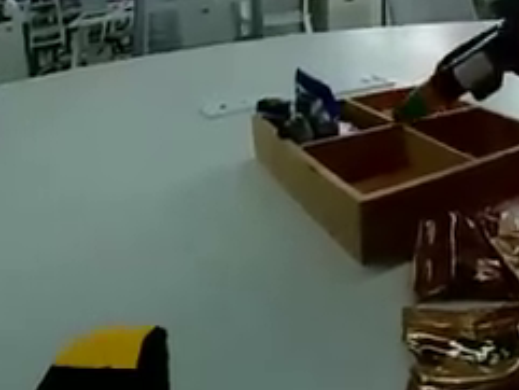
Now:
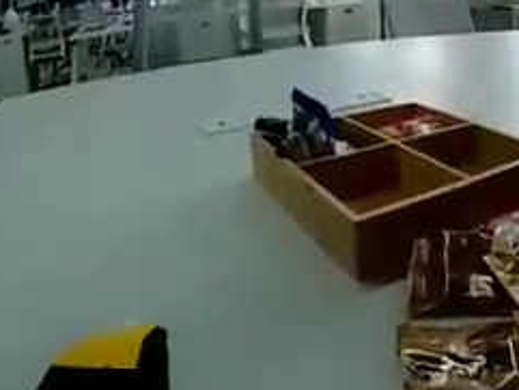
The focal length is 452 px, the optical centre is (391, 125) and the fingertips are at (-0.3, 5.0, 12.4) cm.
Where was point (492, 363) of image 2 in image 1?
[501, 348]
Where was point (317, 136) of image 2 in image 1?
[320, 117]
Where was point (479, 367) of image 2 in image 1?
[488, 352]
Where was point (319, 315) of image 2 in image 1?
[323, 299]
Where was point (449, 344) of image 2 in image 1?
[457, 329]
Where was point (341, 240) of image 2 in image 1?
[345, 221]
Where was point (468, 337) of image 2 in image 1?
[476, 321]
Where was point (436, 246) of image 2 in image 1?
[442, 229]
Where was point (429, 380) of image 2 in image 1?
[437, 365]
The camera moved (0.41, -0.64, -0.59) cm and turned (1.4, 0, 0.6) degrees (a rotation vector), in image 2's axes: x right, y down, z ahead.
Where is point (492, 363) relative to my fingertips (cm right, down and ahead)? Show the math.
In image 1: (501, 348)
Lens distortion: large, but it has little effect on this depth
Without the rotation = (501, 348) rotated by (-1.4, 0, -0.6) degrees = (505, 361)
Disparity in x = 505 - 492 = 13 px
Pixels from centre = 505 - 391 = 114 px
Depth = (focal length * move right - pixels from centre * move ahead) / disparity = (452 * 0.41 - 114 * (-0.59)) / 13 = (185.32 - (-67.26)) / 13 = 252.58 / 13 = 19.4 cm
Right of the camera: about 4.9 cm
Down from the camera: about 11.5 cm
Offset = (right, down, depth) - fingertips = (4.9, 11.5, 19.4) - (-0.3, 5.0, 12.4) = (5.2, 6.5, 7.0) cm
Between the fingers? no
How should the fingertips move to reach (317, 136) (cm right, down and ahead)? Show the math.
In image 1: (320, 117)
Lens distortion: small
Without the rotation = (320, 117) rotated by (-1.4, 0, -0.6) degrees = (320, 129)
Disparity in y = 129 - 136 = -7 px, too small to triangulate
Depth by eye: about 38.3 cm
Right of the camera = (x - centre x) * depth / focal length = (317 - 391) * 38.3 / 452 = -6.3 cm
Down from the camera = (y - centre y) * depth / focal length = (136 - 125) * 38.3 / 452 = 0.9 cm
Offset = (right, down, depth) - fingertips = (-6.3, 0.9, 38.3) - (-0.3, 5.0, 12.4) = (-6.0, -4.1, 25.9) cm
Between the fingers? no
